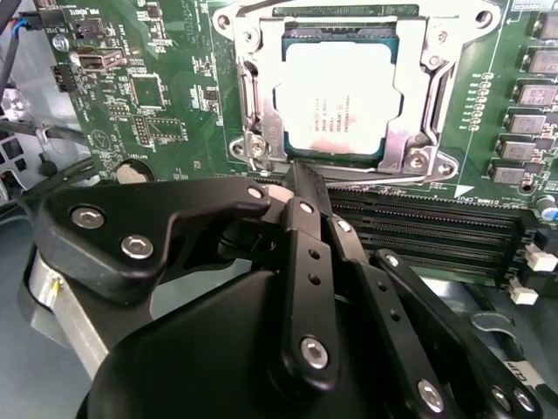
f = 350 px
The cpu at 343,99 sits 13.6cm from the camera.
The point at 254,361 has a depth from the camera of 6.6cm.
In the real scene, the motherboard at 157,97 and the point at 254,361 are separated by 14.3cm, point to point.
As the crow flies, the point at 472,274 to the cpu at 343,99 is 10.8cm.
Between the point at 398,372 and the motherboard at 157,97, the one more in the foreground is the point at 398,372.
A straight line from the point at 389,285 to the point at 398,372 would be 3.2cm long.
